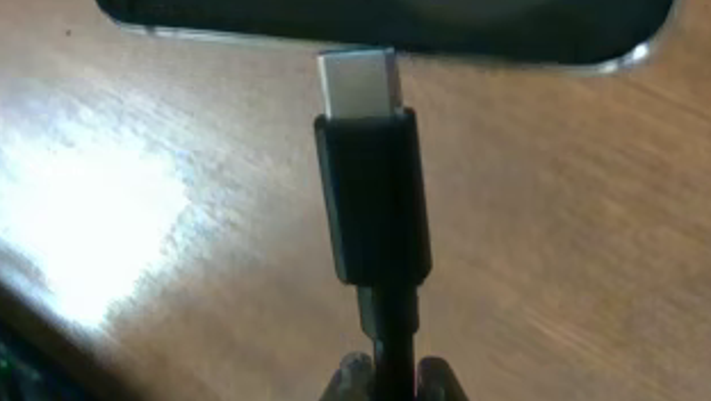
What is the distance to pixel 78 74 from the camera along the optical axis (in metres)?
0.415

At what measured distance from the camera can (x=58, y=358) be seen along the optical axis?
42.6 centimetres

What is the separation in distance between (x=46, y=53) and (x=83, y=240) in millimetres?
109

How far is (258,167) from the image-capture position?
361 mm

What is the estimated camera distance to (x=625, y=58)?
68 mm

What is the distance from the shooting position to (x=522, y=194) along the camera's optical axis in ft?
0.989

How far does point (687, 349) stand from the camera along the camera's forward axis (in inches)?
10.83

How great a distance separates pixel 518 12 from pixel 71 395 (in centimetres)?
38.9

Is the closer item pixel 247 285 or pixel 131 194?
pixel 247 285

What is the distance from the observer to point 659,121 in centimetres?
27.6

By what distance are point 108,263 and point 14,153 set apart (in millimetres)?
94

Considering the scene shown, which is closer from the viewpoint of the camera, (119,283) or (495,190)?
(495,190)

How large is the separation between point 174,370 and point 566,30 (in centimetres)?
35.2

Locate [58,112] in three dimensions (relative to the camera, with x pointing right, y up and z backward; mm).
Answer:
(-166, 50, -422)

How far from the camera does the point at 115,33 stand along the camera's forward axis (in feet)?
1.321

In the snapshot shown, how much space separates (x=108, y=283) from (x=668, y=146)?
29.0 centimetres

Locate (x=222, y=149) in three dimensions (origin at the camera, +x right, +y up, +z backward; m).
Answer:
(-0.065, 0.026, -0.371)

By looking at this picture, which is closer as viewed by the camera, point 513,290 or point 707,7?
point 707,7

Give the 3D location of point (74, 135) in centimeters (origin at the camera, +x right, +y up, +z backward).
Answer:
(-15.4, 3.7, -41.7)

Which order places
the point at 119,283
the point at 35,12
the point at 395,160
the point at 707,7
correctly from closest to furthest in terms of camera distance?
the point at 395,160, the point at 707,7, the point at 119,283, the point at 35,12

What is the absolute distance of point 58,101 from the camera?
16.62 inches

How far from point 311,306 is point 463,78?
0.126 meters

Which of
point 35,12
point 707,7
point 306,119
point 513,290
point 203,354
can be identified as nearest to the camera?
point 707,7
